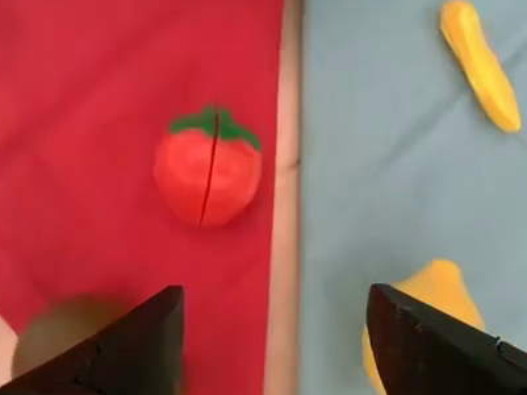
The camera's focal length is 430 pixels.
How far is it, along the gripper's heading, from the fingertips to the red tomato near (205, 184)?
Answer:
~59 millimeters.
Please give the horizontal and the vertical move that line up the jaws with the red tomato near (205, 184).
Answer:
Left: 18 millimeters; up: 16 millimeters.
